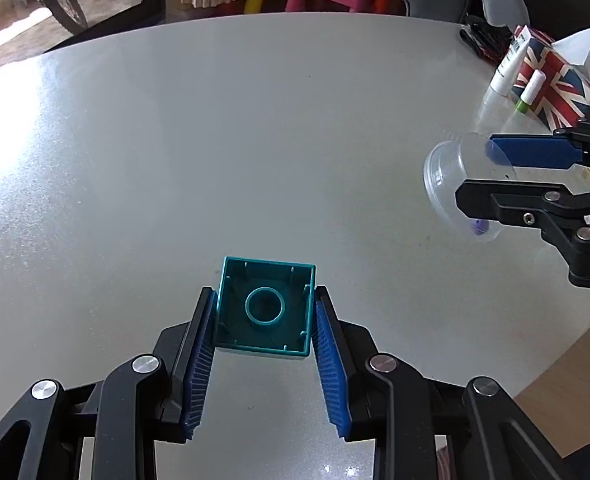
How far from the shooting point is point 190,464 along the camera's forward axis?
15.6 centimetres

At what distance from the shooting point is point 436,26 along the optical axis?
502mm

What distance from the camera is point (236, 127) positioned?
0.290 m

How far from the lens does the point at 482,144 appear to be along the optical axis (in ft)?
0.543

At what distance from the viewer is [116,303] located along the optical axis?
0.644ft

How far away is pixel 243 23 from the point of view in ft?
1.317

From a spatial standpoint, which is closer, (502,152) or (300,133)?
(502,152)

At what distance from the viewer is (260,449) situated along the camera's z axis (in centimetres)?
16.6

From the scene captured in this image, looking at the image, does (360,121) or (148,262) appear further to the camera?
(360,121)

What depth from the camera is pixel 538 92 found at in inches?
14.11

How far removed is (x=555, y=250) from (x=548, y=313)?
2.87 inches

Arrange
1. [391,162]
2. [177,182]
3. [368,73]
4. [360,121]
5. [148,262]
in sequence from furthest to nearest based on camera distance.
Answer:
1. [368,73]
2. [360,121]
3. [391,162]
4. [177,182]
5. [148,262]

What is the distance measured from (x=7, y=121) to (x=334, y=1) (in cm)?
110.0

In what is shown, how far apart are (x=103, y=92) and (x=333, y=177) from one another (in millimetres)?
256

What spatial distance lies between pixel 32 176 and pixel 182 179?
0.474 feet

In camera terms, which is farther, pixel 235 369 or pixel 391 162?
pixel 391 162

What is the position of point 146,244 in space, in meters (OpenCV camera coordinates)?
(-0.101, 0.004, 0.221)

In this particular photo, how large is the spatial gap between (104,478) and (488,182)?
0.164 m

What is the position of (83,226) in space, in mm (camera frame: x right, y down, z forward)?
(-155, -8, 220)

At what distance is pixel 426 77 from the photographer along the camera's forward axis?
0.385 meters

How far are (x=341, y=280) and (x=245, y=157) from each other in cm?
12.6

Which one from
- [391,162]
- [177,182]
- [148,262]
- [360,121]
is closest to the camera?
[148,262]

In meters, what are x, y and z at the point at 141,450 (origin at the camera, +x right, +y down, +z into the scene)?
(-0.028, 0.041, 0.052)
